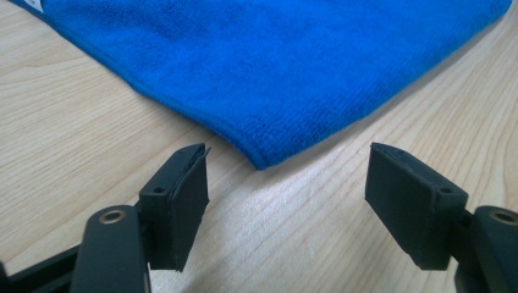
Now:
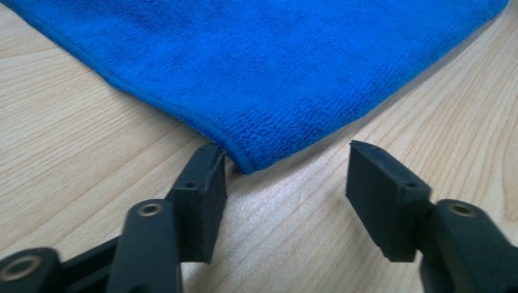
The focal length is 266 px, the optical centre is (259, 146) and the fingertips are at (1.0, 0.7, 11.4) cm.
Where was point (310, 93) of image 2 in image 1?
[318, 93]
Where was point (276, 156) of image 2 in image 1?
[287, 153]
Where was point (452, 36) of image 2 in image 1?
[454, 39]
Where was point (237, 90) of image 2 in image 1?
[250, 93]
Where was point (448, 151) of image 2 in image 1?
[451, 149]
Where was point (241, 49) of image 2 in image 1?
[253, 55]
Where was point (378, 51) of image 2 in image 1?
[382, 54]
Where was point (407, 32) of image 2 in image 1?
[410, 36]
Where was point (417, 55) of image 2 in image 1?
[420, 58]
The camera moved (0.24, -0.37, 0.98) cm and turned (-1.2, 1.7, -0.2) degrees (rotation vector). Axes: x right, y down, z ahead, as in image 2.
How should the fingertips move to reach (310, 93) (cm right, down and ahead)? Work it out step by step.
Match in image 1: (318, 93)
Lens distortion: small
Without the rotation = (318, 93) rotated by (1.2, -1.7, 0.2) degrees = (310, 88)
Parallax in y = 88 - 93 = -5 px, too small to triangulate
Estimated depth ≈ 11.9 cm
Right of the camera = (x - centre x) · depth / focal length = (310 - 259) · 11.9 / 266 = 2.3 cm
Down from the camera = (y - centre y) · depth / focal length = (93 - 146) · 11.9 / 266 = -2.4 cm
From the fingertips = (right, down, depth) - fingertips = (2.3, -2.4, 11.9) - (1.0, 0.7, 11.4) = (1.3, -3.1, 0.5) cm
Is that point where the fingertips would close? no
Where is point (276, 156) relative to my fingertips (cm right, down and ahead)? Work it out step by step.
Match in image 1: (287, 153)
Lens distortion: small
Without the rotation = (287, 153) rotated by (1.2, -1.7, 0.2) degrees = (279, 147)
Parallax in y = 147 - 156 = -9 px, too small to triangulate
Estimated depth ≈ 9.8 cm
Right of the camera = (x - centre x) · depth / focal length = (276 - 259) · 9.8 / 266 = 0.6 cm
Down from the camera = (y - centre y) · depth / focal length = (156 - 146) · 9.8 / 266 = 0.4 cm
From the fingertips = (right, down, depth) - fingertips = (0.6, 0.4, 9.8) - (1.0, 0.7, 11.4) = (-0.4, -0.3, -1.6) cm
Is that point where the fingertips would close? yes
